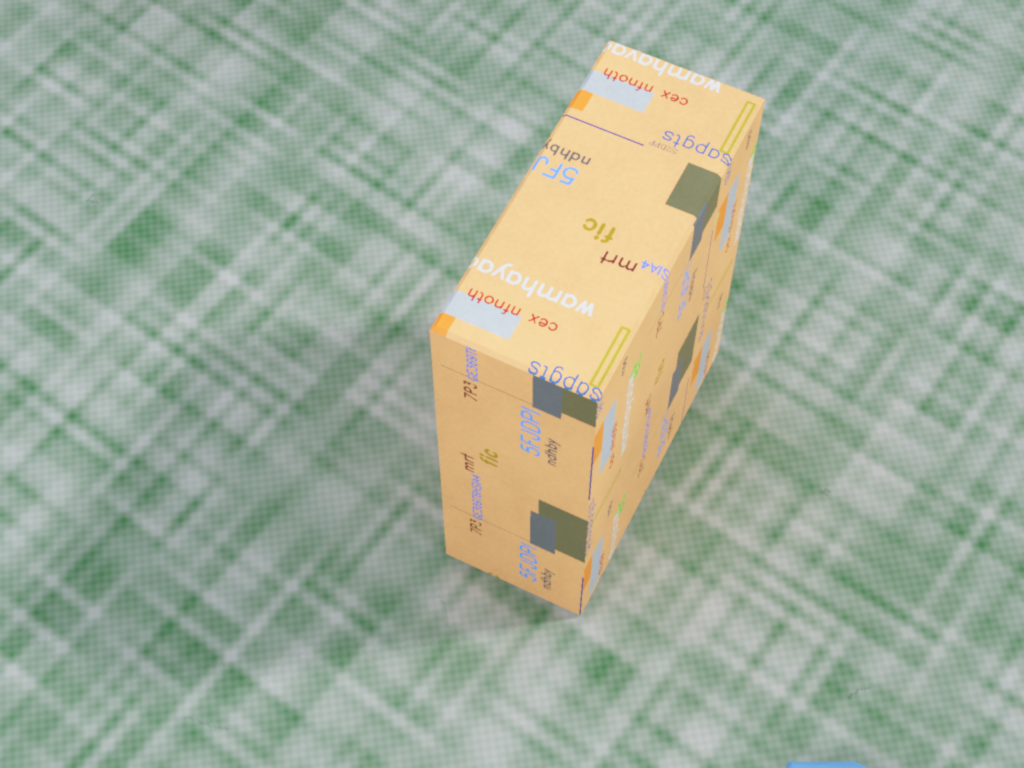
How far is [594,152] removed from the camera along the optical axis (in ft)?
1.05

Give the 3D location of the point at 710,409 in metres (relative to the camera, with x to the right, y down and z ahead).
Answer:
(0.043, 0.006, 0.395)

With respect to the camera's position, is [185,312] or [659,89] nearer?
[659,89]

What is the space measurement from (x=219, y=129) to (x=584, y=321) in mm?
164

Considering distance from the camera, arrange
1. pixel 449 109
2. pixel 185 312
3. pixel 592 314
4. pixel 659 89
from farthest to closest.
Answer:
pixel 449 109
pixel 185 312
pixel 659 89
pixel 592 314

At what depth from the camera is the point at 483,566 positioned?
0.37m

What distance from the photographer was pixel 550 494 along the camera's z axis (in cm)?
33.1

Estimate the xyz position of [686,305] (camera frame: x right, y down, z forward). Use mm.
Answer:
(32, -15, 337)

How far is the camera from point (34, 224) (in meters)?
0.42

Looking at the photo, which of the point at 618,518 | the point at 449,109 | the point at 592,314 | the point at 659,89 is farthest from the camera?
the point at 449,109

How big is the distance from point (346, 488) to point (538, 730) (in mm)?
67

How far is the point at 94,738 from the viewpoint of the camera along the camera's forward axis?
358 mm

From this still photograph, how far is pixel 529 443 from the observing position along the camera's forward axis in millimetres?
318

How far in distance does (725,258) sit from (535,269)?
0.06 metres

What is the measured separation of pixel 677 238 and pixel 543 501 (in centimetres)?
5.7

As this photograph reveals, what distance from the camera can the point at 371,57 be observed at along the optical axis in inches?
17.54

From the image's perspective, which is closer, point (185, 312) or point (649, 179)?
point (649, 179)

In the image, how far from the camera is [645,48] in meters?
0.45

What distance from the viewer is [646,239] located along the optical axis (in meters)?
0.31

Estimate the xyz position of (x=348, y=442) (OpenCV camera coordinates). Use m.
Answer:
(-0.035, 0.013, 0.391)

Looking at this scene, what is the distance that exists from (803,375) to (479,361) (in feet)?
0.39

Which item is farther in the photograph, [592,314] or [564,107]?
[564,107]

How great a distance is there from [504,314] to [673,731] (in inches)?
4.06
